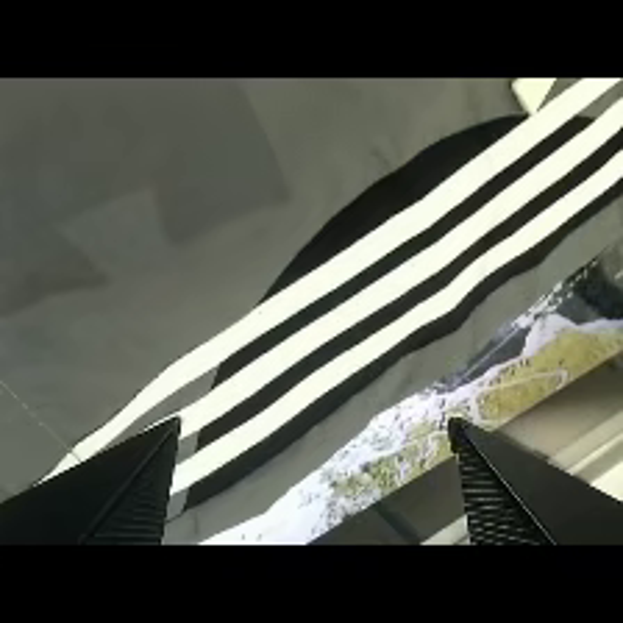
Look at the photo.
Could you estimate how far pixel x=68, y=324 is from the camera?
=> about 238 millimetres
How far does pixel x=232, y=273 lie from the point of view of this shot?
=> about 257 millimetres
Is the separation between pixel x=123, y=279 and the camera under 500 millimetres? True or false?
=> true
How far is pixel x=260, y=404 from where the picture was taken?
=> about 281 millimetres
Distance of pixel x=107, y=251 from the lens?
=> about 236 millimetres
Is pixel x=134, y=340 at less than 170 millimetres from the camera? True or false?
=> false
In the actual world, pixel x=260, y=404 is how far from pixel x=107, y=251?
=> about 91 millimetres
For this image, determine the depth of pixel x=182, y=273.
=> about 249 millimetres
